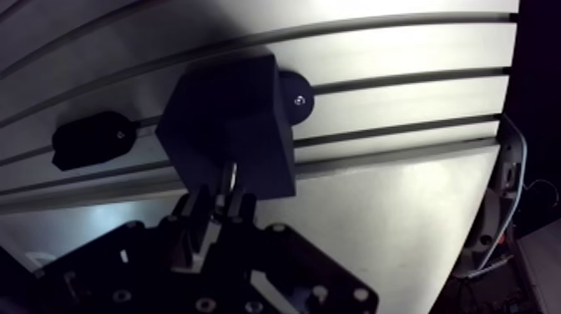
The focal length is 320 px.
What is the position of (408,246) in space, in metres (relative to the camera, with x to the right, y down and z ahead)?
(0.167, 0.103, 0.373)

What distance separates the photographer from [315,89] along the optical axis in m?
0.249

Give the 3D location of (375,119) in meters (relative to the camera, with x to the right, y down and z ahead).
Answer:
(0.083, -0.039, 0.260)

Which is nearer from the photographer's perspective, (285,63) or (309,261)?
(309,261)

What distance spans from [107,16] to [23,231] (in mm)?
402

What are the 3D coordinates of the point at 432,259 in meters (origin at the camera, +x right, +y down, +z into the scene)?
(0.216, 0.131, 0.397)

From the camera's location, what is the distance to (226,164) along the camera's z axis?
0.649ft

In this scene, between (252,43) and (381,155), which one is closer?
(252,43)

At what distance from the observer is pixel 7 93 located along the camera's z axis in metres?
0.237

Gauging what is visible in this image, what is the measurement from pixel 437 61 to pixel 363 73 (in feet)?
0.204

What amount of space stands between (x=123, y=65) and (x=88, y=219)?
22.7 cm

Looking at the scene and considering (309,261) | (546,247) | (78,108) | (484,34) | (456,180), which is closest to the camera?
(309,261)

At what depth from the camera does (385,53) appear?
0.219m

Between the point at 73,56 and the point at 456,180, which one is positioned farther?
the point at 456,180

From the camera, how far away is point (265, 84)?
19.4 cm

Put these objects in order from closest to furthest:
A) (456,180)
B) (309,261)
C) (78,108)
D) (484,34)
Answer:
(309,261), (484,34), (78,108), (456,180)

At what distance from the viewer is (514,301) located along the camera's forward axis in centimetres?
147.4

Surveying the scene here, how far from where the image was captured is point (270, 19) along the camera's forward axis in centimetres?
20.5

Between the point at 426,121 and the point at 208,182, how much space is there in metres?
0.193

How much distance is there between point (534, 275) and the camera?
1.762 meters

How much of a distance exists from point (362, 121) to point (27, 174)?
397 millimetres

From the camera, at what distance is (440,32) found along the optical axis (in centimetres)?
20.3

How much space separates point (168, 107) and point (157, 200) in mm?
153
